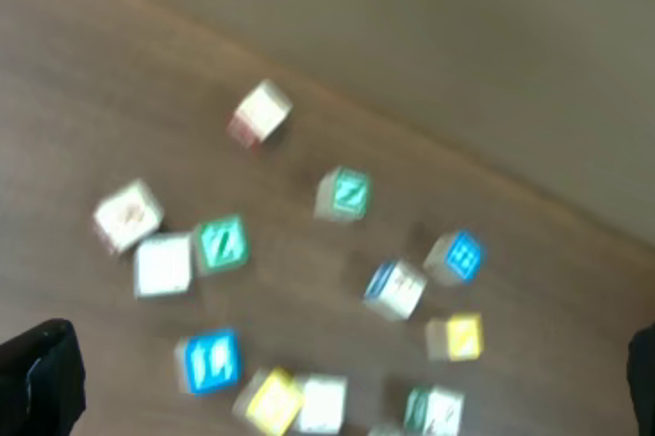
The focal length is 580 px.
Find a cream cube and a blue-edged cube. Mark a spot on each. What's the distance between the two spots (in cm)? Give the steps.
Cream cube: pixel (129, 213), depth ~ 36.5 cm
Blue-edged cube: pixel (456, 259), depth ~ 47.2 cm
Gap in the image plane ~ 22.8 cm
Depth gap = 47.2 - 36.5 = 10.7 cm
Straight-line distance = sqrt(gap in the image plane**2 + depth gap**2) = sqrt(22.8**2 + 10.7**2) = 25.2 cm
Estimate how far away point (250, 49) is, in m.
0.476
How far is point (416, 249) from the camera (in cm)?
49.5
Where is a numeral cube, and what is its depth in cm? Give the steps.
Location: (209, 365)
Opposite edges: (177, 371), (239, 355)
Apparent size = sqrt((239 - 177)**2 + (371 - 355)**2) = 64 px
True size ~ 3.8 cm
Depth = focal length * true size / apparent size = 580 * 3.8 / 64 = 34.4 cm
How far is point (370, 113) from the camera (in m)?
0.514
